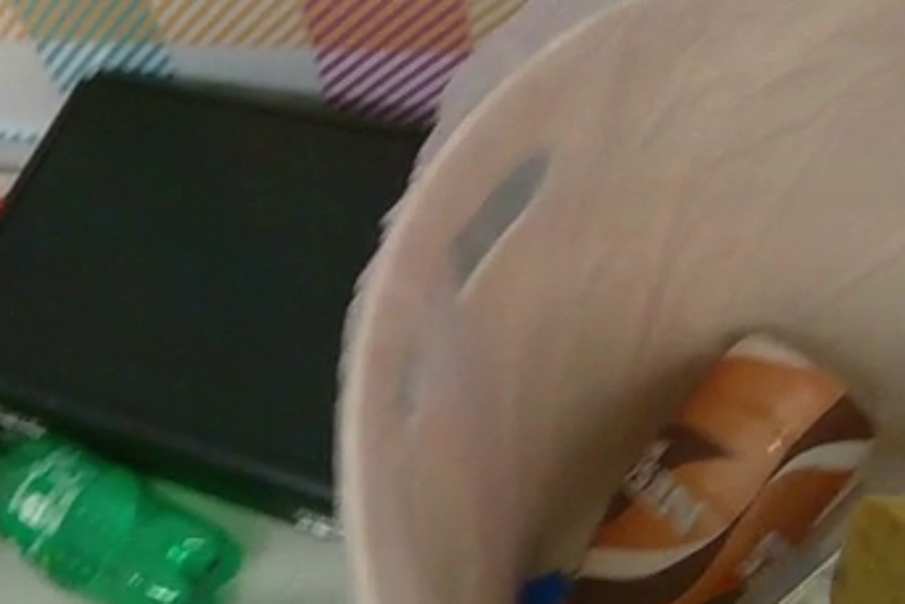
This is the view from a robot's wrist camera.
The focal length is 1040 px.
If only the right half of the picture were blacked out, would the black case at (151,294) be mostly blacked out too?
No

Which side edge of the frame is the black case at (151,294) closest to: left or right?
Left

